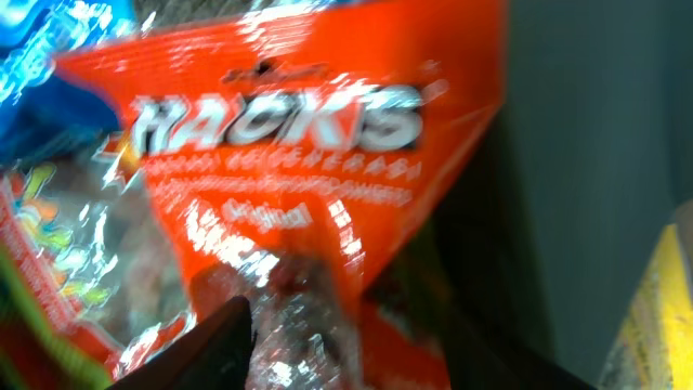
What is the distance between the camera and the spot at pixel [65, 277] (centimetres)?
12.4 cm
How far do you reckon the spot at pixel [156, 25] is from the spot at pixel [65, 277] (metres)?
0.094 m
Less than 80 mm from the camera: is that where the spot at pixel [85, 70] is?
No
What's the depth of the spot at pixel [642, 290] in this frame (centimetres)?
19.0 cm
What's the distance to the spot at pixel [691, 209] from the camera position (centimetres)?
22.3 cm
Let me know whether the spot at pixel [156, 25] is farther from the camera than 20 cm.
No
